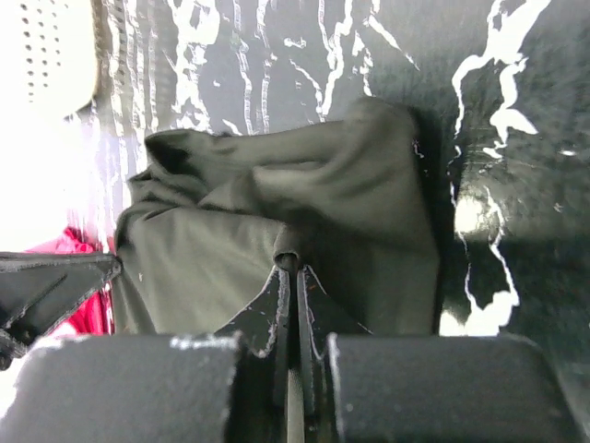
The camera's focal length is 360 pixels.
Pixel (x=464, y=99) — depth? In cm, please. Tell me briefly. Estimated at 12.3 cm.
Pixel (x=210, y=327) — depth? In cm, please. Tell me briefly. Estimated at 21.0 cm.
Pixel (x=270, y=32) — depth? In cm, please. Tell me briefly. Estimated at 19.1 cm.
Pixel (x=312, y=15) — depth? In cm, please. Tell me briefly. Estimated at 16.8 cm.
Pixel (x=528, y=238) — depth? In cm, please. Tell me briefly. Estimated at 11.4 cm.
